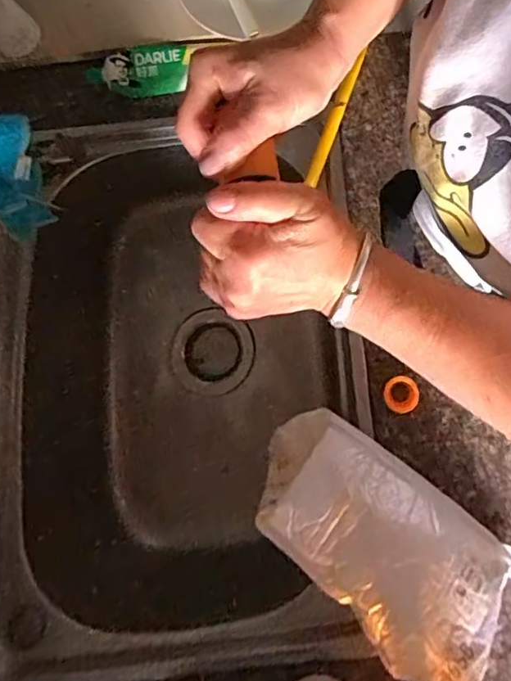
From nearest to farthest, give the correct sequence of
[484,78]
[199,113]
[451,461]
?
[484,78], [199,113], [451,461]

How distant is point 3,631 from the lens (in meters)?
0.62

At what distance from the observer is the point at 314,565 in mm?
529

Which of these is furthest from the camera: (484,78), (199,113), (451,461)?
(451,461)

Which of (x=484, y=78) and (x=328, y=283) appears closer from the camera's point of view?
(x=484, y=78)

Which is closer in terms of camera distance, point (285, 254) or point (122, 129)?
point (285, 254)

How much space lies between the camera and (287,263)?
29.2 centimetres

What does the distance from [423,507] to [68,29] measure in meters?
0.63

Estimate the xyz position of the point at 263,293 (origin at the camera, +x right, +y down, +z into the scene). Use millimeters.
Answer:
(6, -29, 302)

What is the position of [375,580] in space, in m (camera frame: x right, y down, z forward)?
(0.105, 0.181, 0.508)

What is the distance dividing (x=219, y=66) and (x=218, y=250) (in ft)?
0.33

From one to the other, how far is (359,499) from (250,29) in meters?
0.47

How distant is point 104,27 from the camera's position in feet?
1.94

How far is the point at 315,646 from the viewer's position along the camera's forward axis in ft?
1.93

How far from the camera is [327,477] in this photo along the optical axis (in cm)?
52.2

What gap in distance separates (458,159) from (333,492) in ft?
1.08

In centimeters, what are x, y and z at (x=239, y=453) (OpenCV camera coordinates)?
(-1.0, 12.3, 76.8)

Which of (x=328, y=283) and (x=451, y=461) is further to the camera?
(x=451, y=461)

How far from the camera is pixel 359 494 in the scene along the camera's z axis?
0.52 m

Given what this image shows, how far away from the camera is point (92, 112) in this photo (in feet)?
2.00

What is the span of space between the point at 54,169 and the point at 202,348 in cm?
30.2

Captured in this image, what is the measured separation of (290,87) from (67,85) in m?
0.45

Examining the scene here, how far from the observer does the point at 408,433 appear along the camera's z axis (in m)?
0.57
